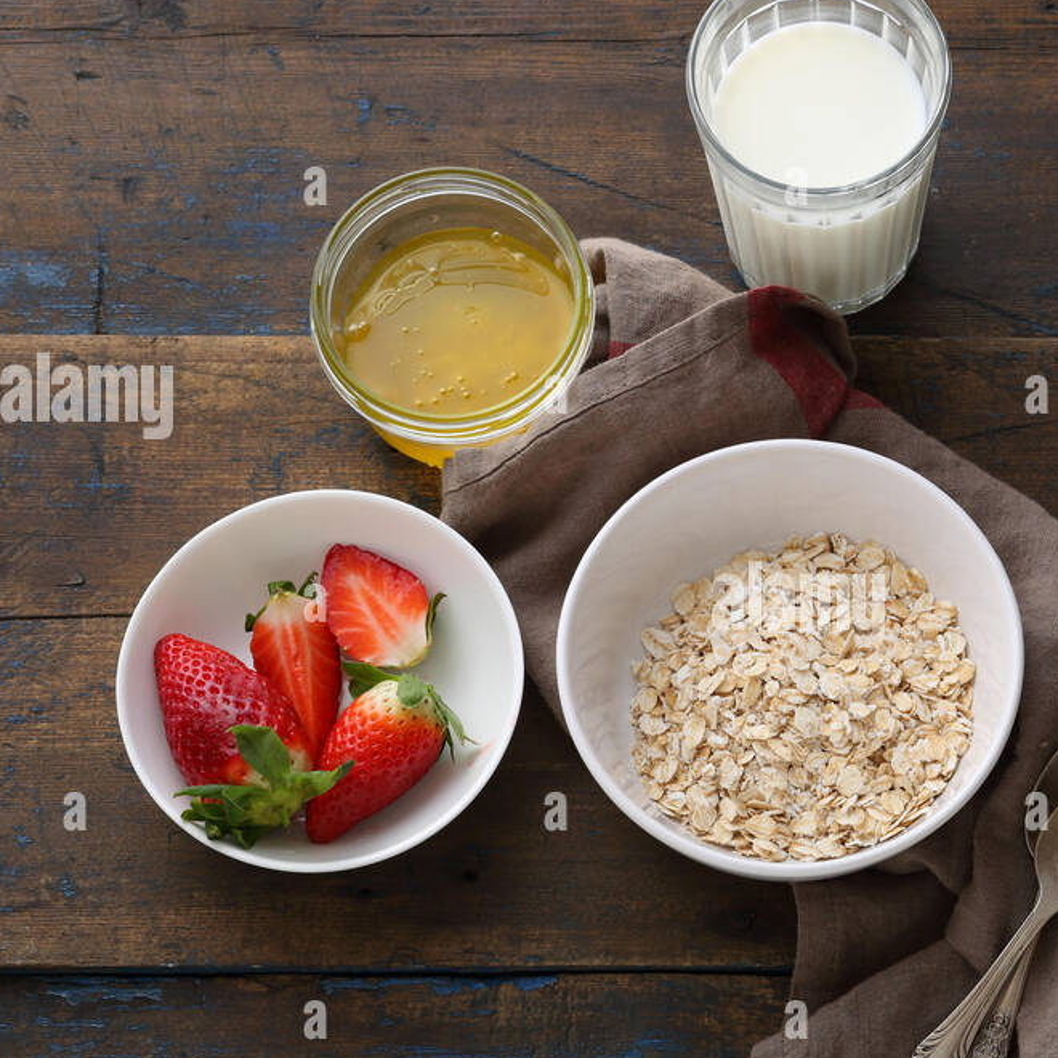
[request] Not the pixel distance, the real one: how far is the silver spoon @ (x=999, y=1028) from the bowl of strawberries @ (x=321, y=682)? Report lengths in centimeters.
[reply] They're about 22.7 centimeters apart.
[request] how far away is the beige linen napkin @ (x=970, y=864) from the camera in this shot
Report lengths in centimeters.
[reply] Its depth is about 66.0 centimeters.
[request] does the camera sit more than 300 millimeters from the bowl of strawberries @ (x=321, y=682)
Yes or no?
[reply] Yes
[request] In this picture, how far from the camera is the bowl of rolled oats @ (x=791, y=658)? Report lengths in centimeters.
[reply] It's 65.0 centimeters away.
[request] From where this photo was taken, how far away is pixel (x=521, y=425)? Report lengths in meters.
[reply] Roughly 0.664 meters.
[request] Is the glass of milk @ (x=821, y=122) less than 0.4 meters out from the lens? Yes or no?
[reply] No
